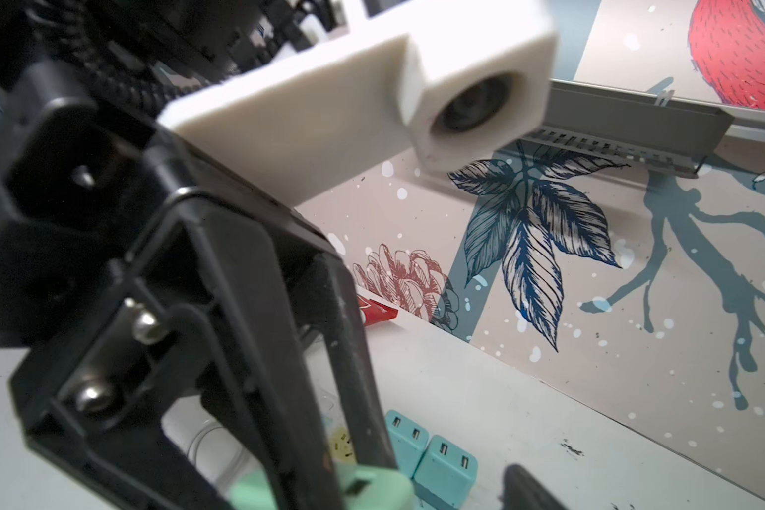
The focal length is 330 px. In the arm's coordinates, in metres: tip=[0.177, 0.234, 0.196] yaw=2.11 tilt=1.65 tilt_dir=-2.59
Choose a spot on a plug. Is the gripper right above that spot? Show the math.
Plug: pixel (447, 470)
Where the gripper would land: (347, 481)
Error right in the image ≈ 0.109 m
Error up in the image ≈ 0.124 m
Image right, in the arm's axes = (cos(yaw), sin(yaw)) = (cos(2.11), sin(2.11)) = (-0.513, 0.858)
Image up, in the arm's axes = (-sin(yaw), cos(yaw)) = (-0.858, -0.513)
Move = error right · image right + error up · image up = 0.109 · (-0.513, 0.858) + 0.124 · (-0.858, -0.513) = (-0.162, 0.030) m
Target = tip + move = (0.177, 0.234) + (-0.162, 0.030) = (0.015, 0.264) m
Distance to move = √((-0.162)² + 0.030²) = 0.165 m
Lined up (within 0.02 m)? 0.165 ≥ 0.02, so no
